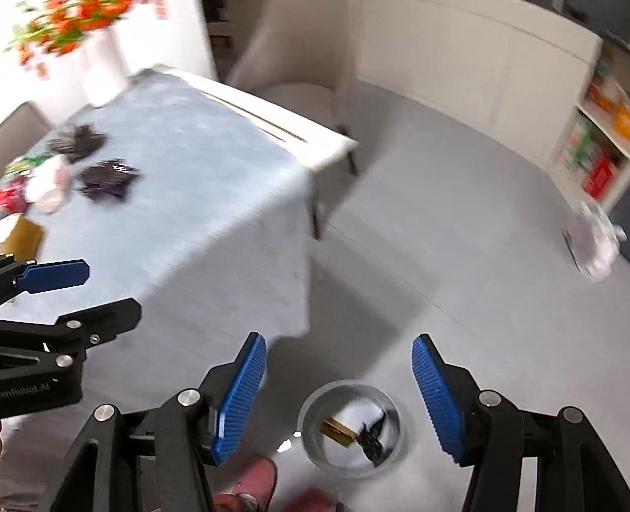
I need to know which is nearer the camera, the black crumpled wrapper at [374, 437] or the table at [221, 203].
The table.
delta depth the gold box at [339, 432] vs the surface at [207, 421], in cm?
Around 66.8 cm.
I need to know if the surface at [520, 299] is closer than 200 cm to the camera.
Yes.
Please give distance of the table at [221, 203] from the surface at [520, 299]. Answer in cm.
Around 114.0 cm.
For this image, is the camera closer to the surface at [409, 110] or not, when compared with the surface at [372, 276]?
No.
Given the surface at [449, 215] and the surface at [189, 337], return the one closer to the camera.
The surface at [189, 337].
